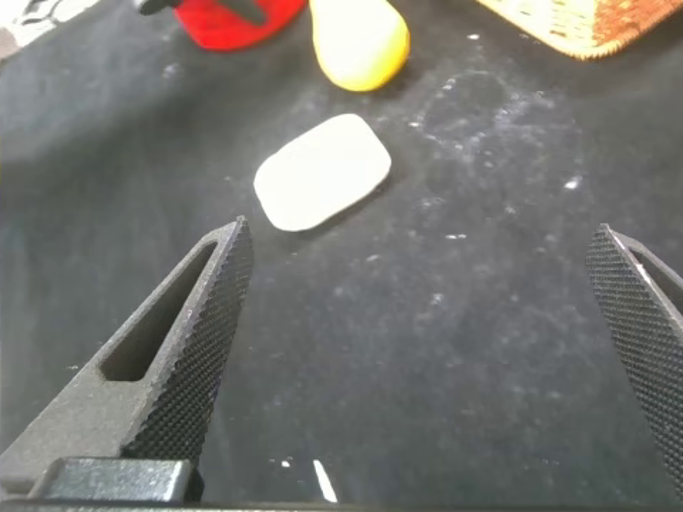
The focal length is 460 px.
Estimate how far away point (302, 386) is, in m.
0.26
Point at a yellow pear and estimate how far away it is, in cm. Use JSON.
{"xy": [362, 34], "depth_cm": 32.6}
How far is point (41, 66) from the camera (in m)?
0.56
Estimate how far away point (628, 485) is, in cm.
18.9
